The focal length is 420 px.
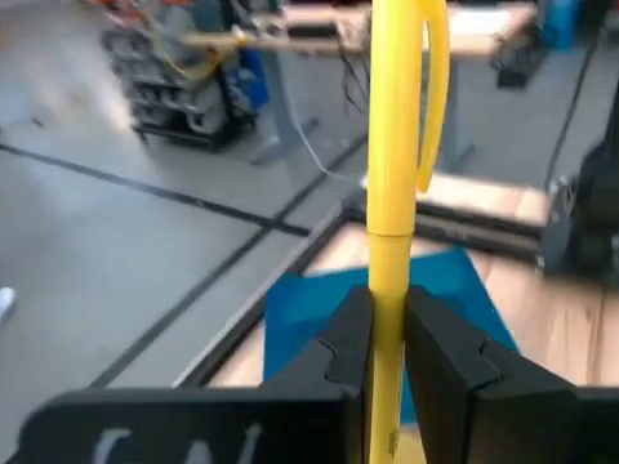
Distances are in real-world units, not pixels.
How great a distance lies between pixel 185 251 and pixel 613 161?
2089 millimetres

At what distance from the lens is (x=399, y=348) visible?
10.1 centimetres

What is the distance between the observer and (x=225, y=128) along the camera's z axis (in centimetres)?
323.8

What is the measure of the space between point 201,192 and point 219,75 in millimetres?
930

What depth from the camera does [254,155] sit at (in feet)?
9.72

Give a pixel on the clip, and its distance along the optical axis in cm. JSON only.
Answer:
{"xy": [433, 77], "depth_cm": 9.4}

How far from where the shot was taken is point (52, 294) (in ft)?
7.11

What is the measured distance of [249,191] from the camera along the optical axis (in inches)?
103.87

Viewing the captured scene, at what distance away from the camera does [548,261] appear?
20.57 inches

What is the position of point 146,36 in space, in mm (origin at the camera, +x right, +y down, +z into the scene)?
(-1059, -1279, 2853)

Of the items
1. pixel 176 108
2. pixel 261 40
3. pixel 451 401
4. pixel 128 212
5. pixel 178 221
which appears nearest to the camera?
pixel 451 401

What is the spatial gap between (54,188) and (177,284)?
166.1cm

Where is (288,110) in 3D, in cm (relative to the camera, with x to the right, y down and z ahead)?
(-14.1, -85.3, 296.5)

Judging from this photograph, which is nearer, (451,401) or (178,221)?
(451,401)

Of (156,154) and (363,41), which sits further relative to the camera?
(156,154)

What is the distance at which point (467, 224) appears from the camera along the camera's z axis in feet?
2.10

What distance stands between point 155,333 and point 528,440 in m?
1.94

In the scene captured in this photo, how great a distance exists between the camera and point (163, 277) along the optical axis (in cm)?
210.9
